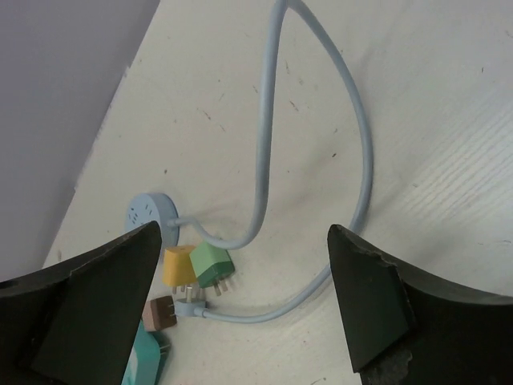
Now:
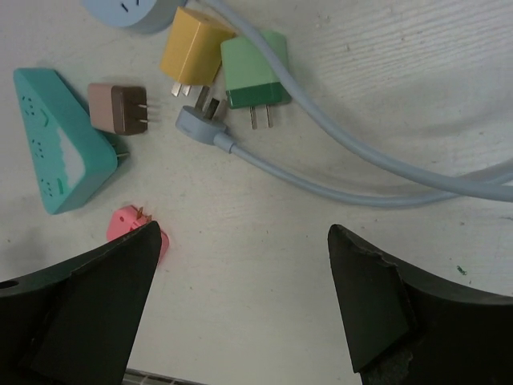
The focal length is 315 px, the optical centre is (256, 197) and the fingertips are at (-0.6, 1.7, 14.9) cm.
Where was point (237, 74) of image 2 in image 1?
[198, 267]
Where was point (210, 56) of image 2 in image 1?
[187, 264]
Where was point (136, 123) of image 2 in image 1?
[167, 319]
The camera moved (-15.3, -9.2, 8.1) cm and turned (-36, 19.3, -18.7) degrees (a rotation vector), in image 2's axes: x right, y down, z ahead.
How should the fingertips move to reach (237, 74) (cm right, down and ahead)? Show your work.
Match in image 1: (198, 267)
Lens distortion: small
Corrected for the turn = (198, 267) rotated by (36, -19.3, 18.7) degrees = (75, 6)
Shift in x = 75 − 237 = -162 px
Pixels from centre = 75 − 256 = -181 px
Depth = (focal length × move right − pixels from centre × move ahead) / shift = (315 × (-15.3) − (-181) × 8.1) / (-162) = (-4819.5 − (-1466.1)) / (-162) = -3353.4 / (-162) = 20.7 cm
Right of the camera = (x − centre x) × depth / focal length = (237 − 256) × 20.7 / 315 = -1.2 cm
Down from the camera = (y − centre y) × depth / focal length = (74 − 197) × 20.7 / 315 = -8.1 cm
From the fingertips = (right, down, depth) − fingertips = (-1.2, -8.1, 20.7) − (-0.6, 1.7, 14.9) = (-0.6, -9.8, 5.8) cm
Between the fingers? no
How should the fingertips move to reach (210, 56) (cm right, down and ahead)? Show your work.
Match in image 1: (187, 264)
Lens distortion: small
Corrected for the turn = (187, 264) rotated by (36, -19.3, 18.7) degrees = (60, -4)
Shift in x = 60 − 210 = -150 px
Pixels from centre = 60 − 256 = -196 px
Depth = (focal length × move right − pixels from centre × move ahead) / shift = (315 × (-15.3) − (-196) × 8.1) / (-150) = (-4819.5 − (-1587.6)) / (-150) = -3231.9 / (-150) = 21.5 cm
Right of the camera = (x − centre x) × depth / focal length = (210 − 256) × 21.5 / 315 = -3.1 cm
Down from the camera = (y − centre y) × depth / focal length = (56 − 197) × 21.5 / 315 = -9.6 cm
From the fingertips = (right, down, depth) − fingertips = (-3.1, -9.6, 21.5) − (-0.6, 1.7, 14.9) = (-2.5, -11.3, 6.6) cm
Between the fingers? no
